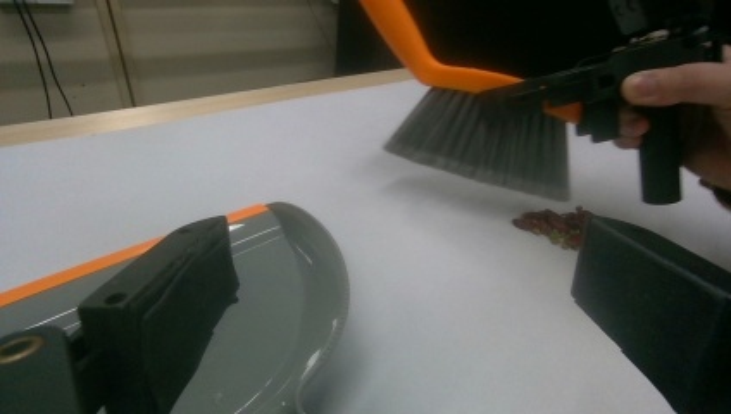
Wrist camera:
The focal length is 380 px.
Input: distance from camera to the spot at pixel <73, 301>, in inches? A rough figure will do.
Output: Approximately 7 in.
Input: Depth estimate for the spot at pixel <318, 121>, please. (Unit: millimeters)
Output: It's 413 mm away.
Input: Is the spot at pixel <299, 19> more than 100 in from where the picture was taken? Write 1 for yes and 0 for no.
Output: 0
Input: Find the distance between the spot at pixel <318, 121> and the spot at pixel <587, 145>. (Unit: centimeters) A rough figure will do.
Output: Looks like 32 cm.
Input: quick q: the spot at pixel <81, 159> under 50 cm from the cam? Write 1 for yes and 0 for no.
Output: 1
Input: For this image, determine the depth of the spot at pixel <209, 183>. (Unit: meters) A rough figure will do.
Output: The camera is 0.29 m from the spot at pixel <209, 183>.
